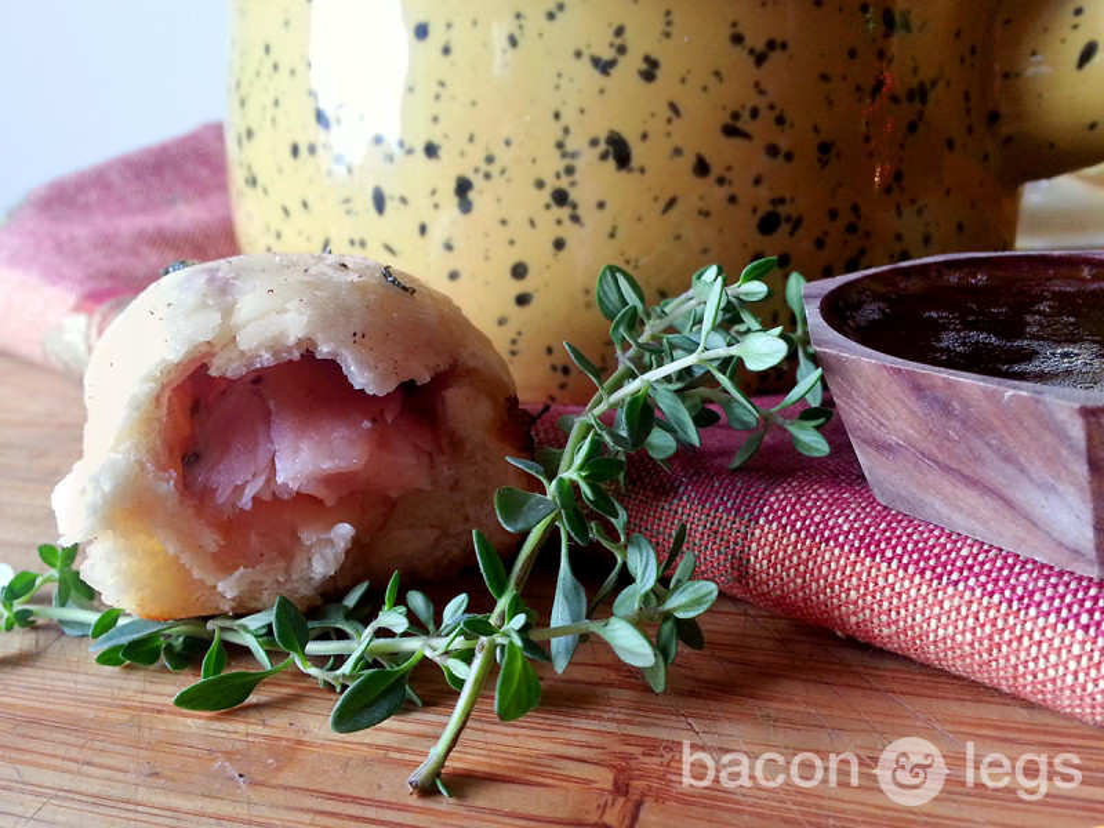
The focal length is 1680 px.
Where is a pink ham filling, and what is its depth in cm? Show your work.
Position in the image: (297, 436)
Endpoints: (170, 420), (435, 442)
Apparent size = sqrt((435 - 170)^2 + (442 - 420)^2) = 266 px
Physical size: about 3.9 cm
Distance = focal length * physical size / apparent size = 1680 * 3.9 / 266 = 24.6 cm
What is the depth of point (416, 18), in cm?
26.6
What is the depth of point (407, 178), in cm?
27.5
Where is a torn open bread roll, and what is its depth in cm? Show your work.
Position in the image: (286, 436)
Endpoints: (54, 494), (509, 387)
Apparent size = sqrt((509 - 54)^2 + (494 - 387)^2) = 467 px
Physical size: about 6.8 cm
Distance = focal length * physical size / apparent size = 1680 * 6.8 / 467 = 24.5 cm
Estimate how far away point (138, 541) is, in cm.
23.6
